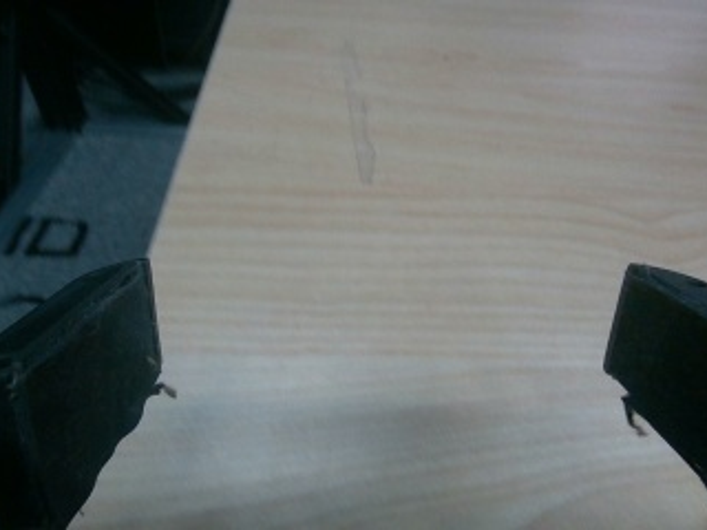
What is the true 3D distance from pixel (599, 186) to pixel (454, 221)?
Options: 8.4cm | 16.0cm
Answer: 8.4cm
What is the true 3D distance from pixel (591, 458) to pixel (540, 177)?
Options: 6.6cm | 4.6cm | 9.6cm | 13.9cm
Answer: 13.9cm
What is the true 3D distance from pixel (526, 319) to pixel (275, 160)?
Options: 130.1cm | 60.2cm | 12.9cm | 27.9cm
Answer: 12.9cm
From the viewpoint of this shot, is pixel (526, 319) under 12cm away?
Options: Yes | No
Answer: No
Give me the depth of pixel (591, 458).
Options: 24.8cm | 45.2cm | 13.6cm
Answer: 13.6cm
